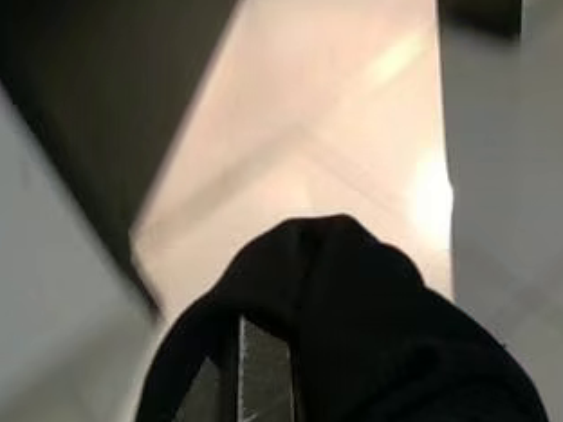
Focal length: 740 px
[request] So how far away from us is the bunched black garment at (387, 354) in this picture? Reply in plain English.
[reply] That's 8.2 centimetres.
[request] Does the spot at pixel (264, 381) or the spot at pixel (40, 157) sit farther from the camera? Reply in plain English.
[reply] The spot at pixel (40, 157), it's more distant.
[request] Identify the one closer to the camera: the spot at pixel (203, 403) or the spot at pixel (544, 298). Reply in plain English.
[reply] Looks like the spot at pixel (203, 403).
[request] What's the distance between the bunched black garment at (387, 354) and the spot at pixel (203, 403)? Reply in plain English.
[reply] approx 2.1 centimetres
